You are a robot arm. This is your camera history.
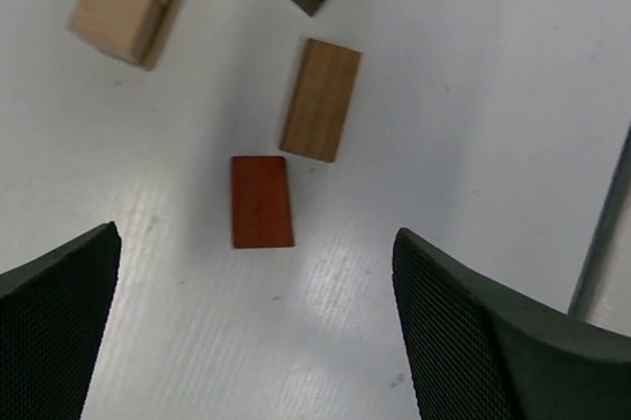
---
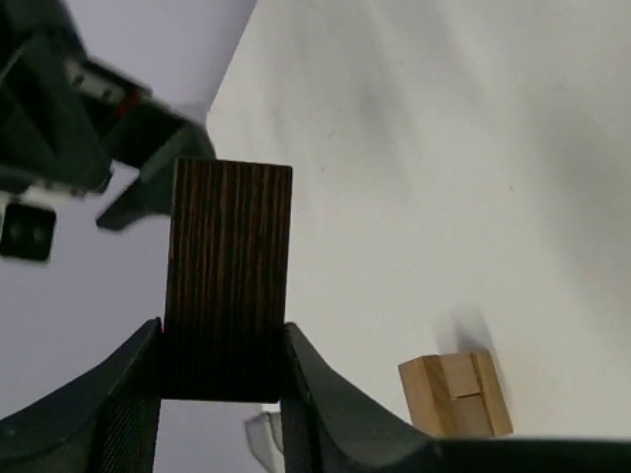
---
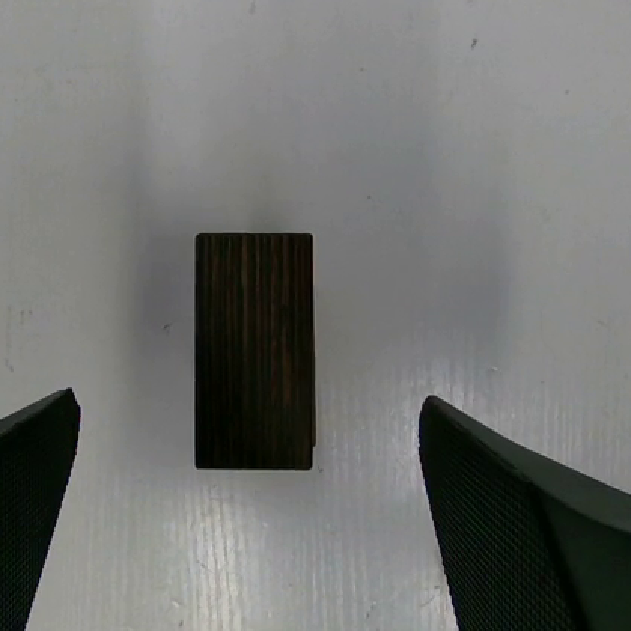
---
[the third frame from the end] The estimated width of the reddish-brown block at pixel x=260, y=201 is 29 millimetres.
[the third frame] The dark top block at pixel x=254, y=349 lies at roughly 147 millimetres from the camera.
